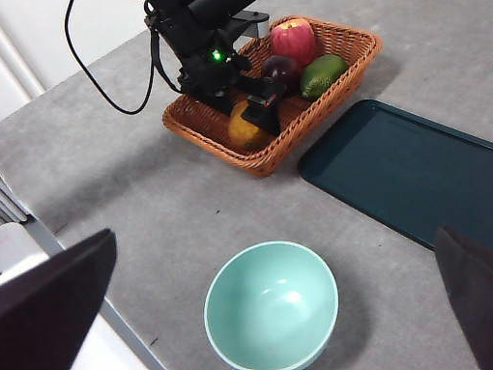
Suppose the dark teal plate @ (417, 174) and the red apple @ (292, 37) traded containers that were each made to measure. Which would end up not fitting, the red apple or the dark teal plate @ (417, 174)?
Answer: the dark teal plate
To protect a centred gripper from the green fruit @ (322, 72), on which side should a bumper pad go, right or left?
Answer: right
